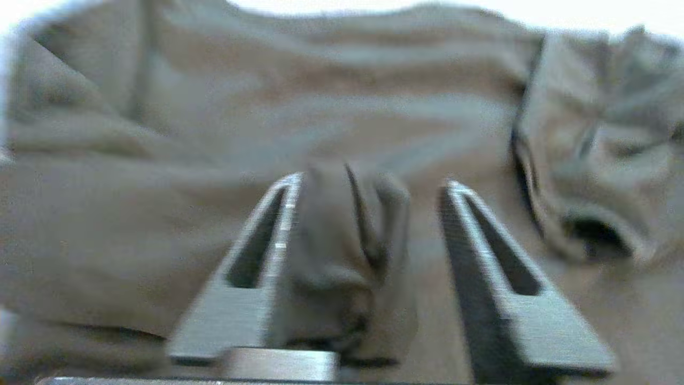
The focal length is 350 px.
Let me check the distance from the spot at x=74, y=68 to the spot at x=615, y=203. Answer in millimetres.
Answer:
310
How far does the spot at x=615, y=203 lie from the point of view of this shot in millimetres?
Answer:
196
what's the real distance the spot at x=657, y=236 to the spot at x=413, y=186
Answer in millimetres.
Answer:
139
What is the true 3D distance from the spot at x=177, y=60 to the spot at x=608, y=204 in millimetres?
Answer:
262
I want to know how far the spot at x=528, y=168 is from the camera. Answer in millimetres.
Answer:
207
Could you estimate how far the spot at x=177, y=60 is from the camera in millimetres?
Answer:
199
